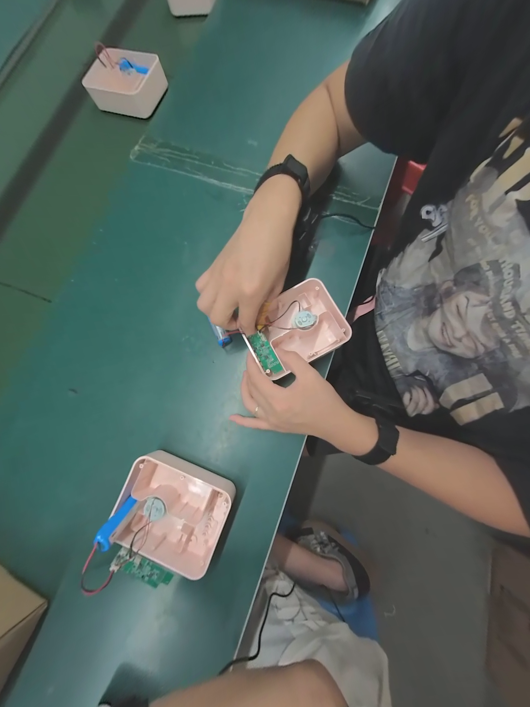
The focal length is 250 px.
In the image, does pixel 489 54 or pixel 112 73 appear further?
pixel 112 73

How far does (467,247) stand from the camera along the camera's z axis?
0.273 meters

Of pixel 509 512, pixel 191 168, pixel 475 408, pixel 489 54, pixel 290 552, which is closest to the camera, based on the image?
pixel 489 54

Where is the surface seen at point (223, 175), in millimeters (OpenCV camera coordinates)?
(-70, -301, 425)

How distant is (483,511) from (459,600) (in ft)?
2.844

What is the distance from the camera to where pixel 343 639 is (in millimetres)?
425

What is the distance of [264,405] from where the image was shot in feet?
0.992

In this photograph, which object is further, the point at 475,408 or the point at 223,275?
the point at 475,408

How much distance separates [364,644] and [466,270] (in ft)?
2.046

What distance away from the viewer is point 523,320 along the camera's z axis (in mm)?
221

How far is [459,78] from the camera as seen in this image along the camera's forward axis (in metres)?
0.206

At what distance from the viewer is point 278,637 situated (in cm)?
43.5

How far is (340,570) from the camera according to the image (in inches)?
25.07

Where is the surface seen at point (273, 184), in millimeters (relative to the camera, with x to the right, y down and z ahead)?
(10, -187, 278)

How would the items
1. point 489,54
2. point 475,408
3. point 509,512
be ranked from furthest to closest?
1. point 475,408
2. point 509,512
3. point 489,54

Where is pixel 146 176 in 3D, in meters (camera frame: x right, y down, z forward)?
(-0.205, -0.306, 0.435)

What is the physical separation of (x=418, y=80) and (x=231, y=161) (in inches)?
11.28

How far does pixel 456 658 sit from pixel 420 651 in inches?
3.73

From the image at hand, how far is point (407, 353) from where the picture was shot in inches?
15.75

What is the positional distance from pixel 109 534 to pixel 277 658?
0.387 m

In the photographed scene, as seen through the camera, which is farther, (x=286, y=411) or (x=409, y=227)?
(x=409, y=227)

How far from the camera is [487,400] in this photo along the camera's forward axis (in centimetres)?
30.3

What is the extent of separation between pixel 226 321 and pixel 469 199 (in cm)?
27.9
